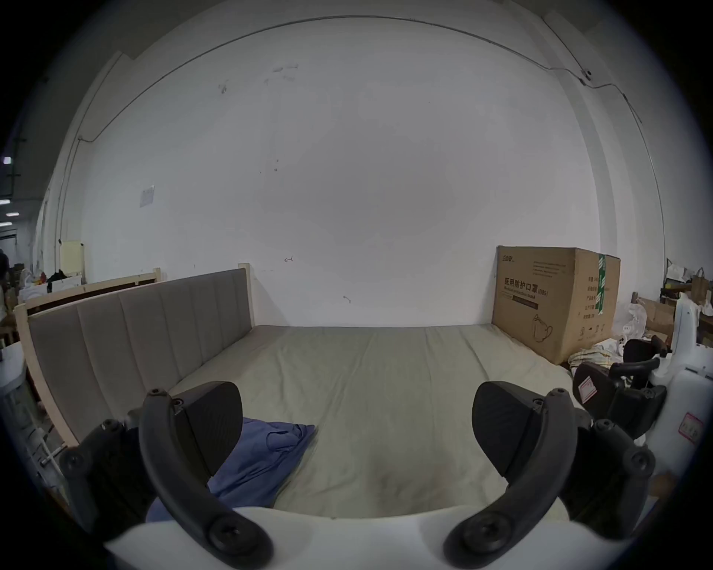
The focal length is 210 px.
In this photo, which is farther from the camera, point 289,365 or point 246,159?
point 246,159

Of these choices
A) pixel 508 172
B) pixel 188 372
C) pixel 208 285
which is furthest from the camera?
pixel 508 172

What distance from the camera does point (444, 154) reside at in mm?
1029

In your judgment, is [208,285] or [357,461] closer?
[357,461]

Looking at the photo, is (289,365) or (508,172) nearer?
(289,365)

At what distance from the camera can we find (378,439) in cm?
40.5

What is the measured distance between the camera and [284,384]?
0.620 m

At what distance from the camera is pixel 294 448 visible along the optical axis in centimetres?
35.7

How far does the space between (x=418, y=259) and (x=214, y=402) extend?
1.161 m

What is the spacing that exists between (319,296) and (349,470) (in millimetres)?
934

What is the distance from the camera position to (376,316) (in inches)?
46.71

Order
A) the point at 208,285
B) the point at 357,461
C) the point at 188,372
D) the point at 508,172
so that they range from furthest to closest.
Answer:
the point at 508,172
the point at 208,285
the point at 188,372
the point at 357,461

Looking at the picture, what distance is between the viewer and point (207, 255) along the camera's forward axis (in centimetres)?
114.8

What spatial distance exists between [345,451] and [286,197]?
1189 mm

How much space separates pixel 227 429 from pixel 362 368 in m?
0.722

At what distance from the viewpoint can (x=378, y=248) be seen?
3.708 ft

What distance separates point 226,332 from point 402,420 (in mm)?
859

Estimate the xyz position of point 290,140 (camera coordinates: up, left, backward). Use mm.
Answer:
(876, 398, -1036)

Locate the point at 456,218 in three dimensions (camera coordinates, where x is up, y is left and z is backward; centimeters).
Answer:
(39.0, -57.2, -109.3)

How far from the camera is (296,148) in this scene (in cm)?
104.4

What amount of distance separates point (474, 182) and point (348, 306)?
3.495 ft

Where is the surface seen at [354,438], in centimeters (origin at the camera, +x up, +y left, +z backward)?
(-35.5, 0.6, -41.0)

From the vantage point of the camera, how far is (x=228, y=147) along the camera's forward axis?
103.9cm
